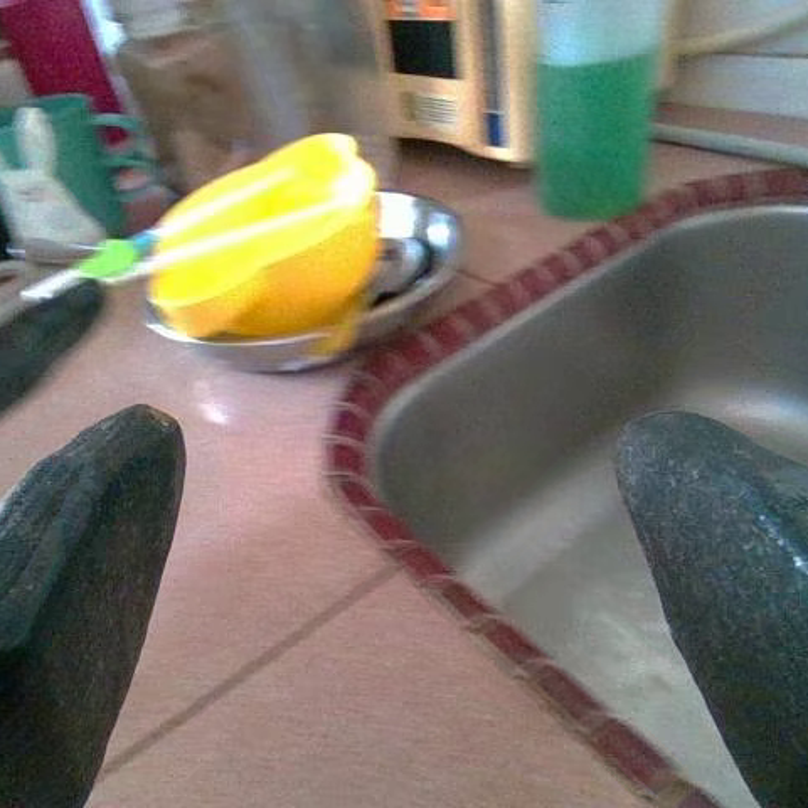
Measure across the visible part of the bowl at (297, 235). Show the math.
Actual size ≈ 10.3 cm
Opposite edges: (162, 235), (377, 235)
Size in pixels = 377 − 162 = 215 px
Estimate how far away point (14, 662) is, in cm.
5.6
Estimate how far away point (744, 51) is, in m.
0.43
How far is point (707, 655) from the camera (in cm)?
7.9
